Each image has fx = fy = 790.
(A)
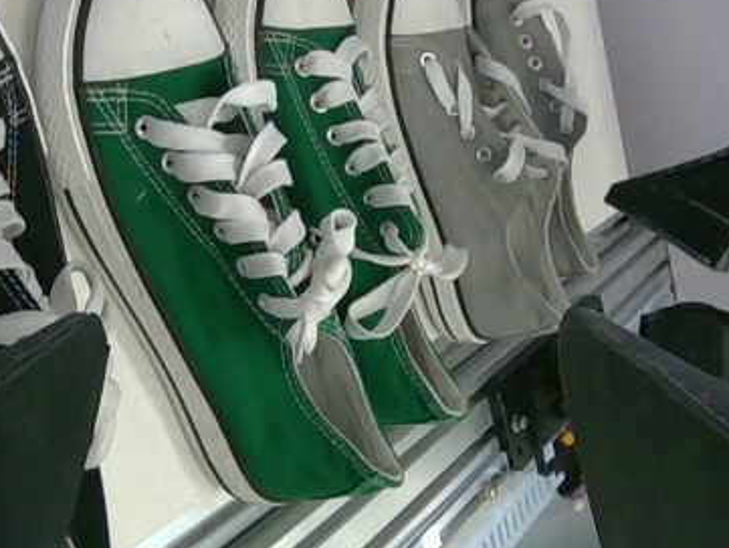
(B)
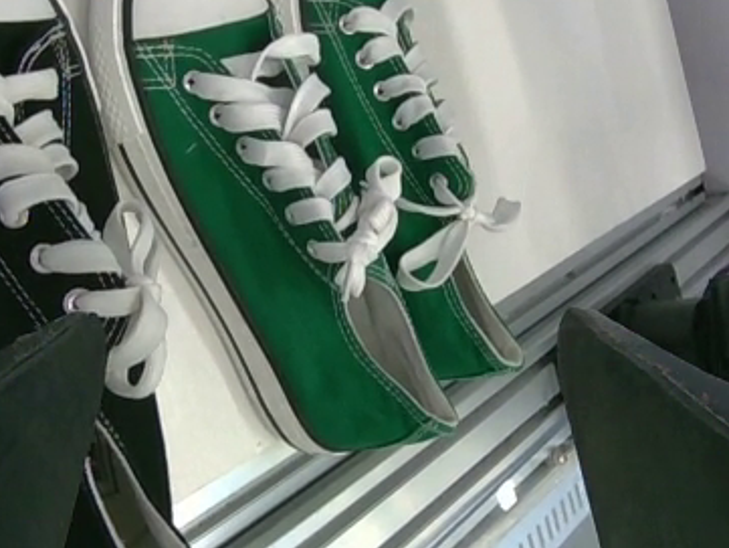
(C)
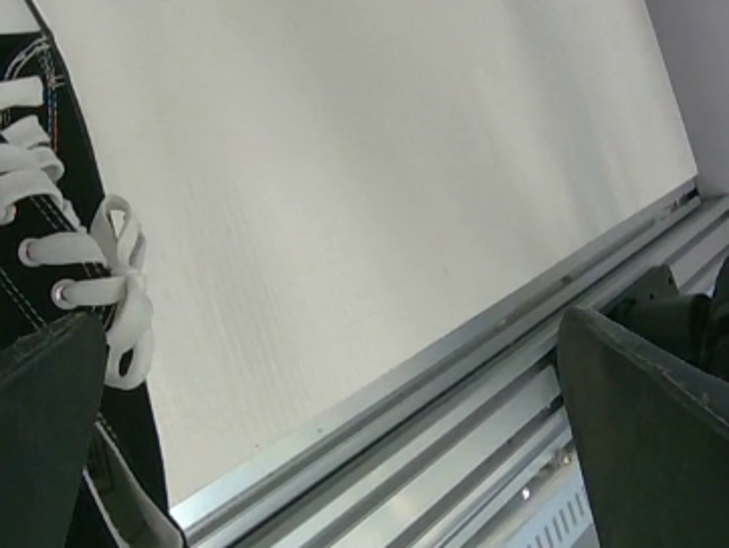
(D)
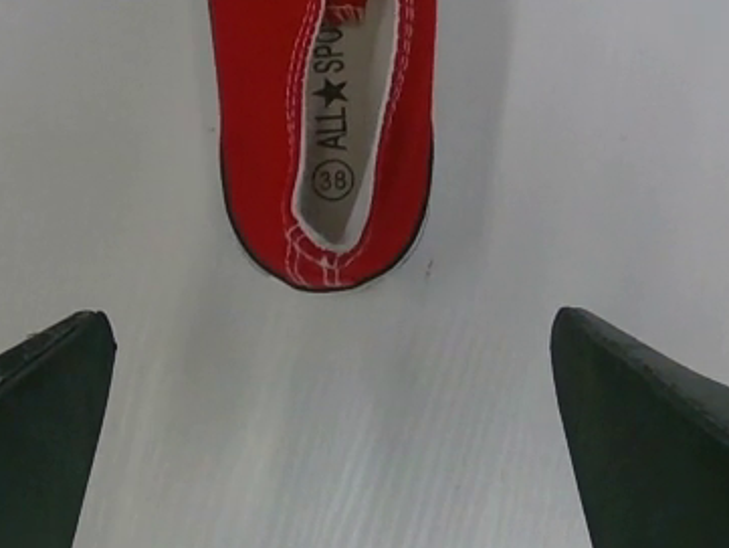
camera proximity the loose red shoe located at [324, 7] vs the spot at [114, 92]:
the loose red shoe located at [324, 7]
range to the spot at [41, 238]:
262 mm
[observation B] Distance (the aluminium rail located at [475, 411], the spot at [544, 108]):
231 mm
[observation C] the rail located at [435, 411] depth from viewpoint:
469 mm
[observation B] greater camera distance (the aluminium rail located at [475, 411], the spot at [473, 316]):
the aluminium rail located at [475, 411]
